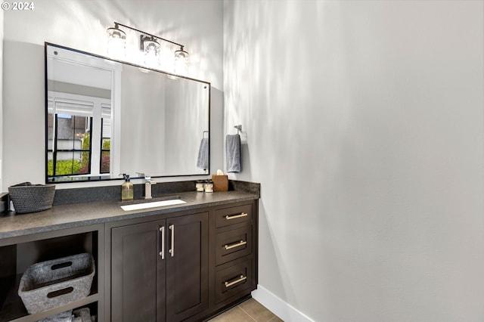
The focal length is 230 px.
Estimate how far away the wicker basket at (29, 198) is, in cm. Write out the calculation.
Edge pixels: (9, 198), (55, 193)
Actual size ≈ 27.6 cm
Apparent size = √((55 − 9)² + (198 − 193)²) = 46 px
Depth = focal length × actual size ÷ apparent size = 230 × 27.6 ÷ 46 = 138.0 cm
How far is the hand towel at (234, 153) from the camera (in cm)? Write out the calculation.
Edge pixels: (233, 134), (233, 173)
Actual size ≈ 37.2 cm
Apparent size = 173 − 134 = 39 px
Depth = focal length × actual size ÷ apparent size = 230 × 37.2 ÷ 39 = 219.4 cm
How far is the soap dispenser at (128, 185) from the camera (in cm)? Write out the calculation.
Edge pixels: (127, 174), (127, 200)
Actual size ≈ 21.0 cm
Apparent size = 200 − 174 = 26 px
Depth = focal length × actual size ÷ apparent size = 230 × 21.0 ÷ 26 = 185.8 cm
